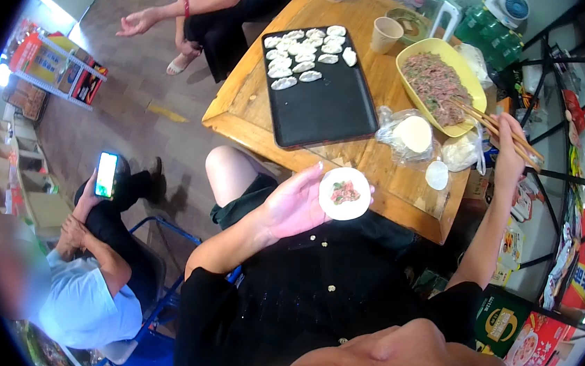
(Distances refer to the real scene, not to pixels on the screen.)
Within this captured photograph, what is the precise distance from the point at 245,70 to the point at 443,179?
555mm

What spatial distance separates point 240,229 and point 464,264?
0.45 metres

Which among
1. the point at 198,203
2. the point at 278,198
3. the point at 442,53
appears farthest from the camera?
the point at 198,203

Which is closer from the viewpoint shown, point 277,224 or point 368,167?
point 277,224

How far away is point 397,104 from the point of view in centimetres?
44.5

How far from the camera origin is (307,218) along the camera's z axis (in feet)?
1.01

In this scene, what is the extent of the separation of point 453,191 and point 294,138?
0.42m

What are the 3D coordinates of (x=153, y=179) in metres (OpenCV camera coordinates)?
(-0.816, -0.018, 1.061)

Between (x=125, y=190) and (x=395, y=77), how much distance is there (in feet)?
4.00

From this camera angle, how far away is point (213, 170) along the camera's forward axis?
54.7 cm

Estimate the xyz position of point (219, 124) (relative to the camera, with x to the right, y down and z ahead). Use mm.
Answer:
(-168, -134, 459)

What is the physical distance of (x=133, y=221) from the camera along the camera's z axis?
1.06 m

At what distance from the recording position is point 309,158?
1.460ft

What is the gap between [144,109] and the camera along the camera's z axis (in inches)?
45.96

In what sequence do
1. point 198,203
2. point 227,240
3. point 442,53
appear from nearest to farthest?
point 227,240 → point 442,53 → point 198,203

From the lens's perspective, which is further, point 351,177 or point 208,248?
point 208,248

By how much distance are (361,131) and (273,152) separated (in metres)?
0.20

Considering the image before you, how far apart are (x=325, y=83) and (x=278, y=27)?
23.0cm

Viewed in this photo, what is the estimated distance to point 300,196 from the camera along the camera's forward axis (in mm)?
292

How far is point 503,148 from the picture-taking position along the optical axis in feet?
0.65

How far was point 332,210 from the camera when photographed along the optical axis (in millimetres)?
304

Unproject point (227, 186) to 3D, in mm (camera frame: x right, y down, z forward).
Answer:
(-169, 9, 543)
